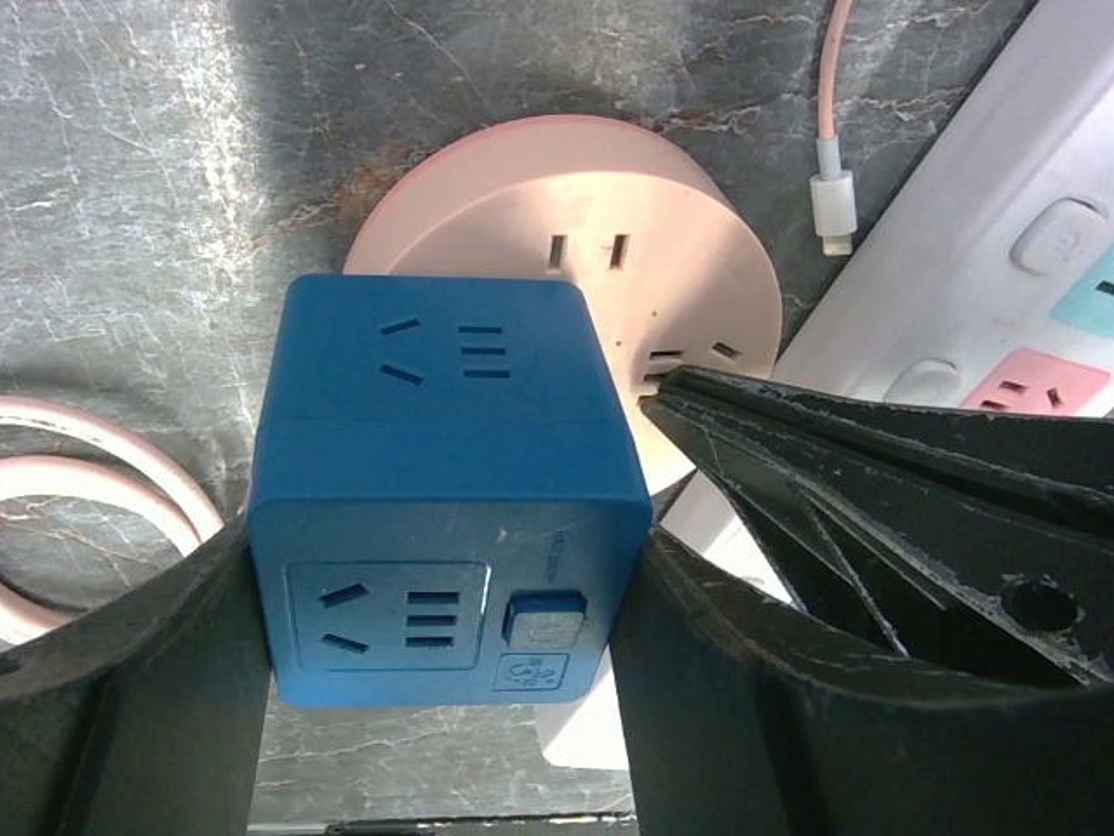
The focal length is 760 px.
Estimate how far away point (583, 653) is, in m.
0.131
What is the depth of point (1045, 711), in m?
0.042
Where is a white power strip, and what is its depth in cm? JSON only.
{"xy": [1053, 157], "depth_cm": 14.6}
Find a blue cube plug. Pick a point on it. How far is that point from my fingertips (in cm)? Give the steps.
Where the fingertips would meet: pixel (444, 514), depth ≈ 14.9 cm
Blue cube plug: pixel (449, 509), depth ≈ 10.4 cm
Ahead = object depth − fingertip depth = 10.4 − 14.9 = -4.5 cm
Right of the fingertips ≈ 0.1 cm
Down from the fingertips ≈ -0.6 cm
Total distance = √(ahead² + right² + down²) = √((-4.5)² + 0.1² + (-0.6)²) = 4.5 cm
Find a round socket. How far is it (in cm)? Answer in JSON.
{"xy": [568, 199], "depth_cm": 14.1}
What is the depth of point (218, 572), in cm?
10.3
